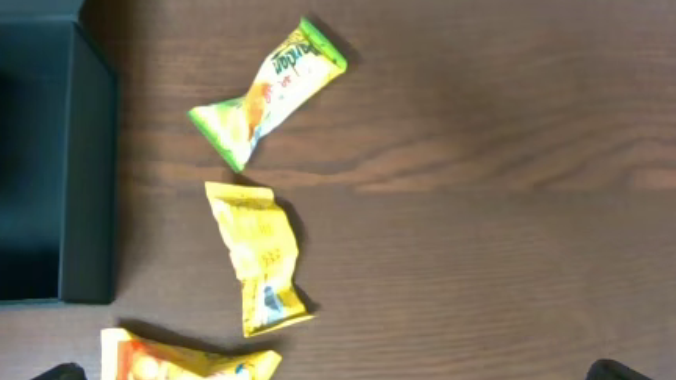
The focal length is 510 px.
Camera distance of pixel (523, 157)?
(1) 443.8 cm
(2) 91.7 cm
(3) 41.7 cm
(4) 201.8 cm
3

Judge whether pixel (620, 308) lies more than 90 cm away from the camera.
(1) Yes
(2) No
2

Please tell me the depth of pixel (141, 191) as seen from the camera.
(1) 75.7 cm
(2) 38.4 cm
2

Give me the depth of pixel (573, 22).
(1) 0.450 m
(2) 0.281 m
1

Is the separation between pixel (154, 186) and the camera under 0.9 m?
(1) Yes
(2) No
1

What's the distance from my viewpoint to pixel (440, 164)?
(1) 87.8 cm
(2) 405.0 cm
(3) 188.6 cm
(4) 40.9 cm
4

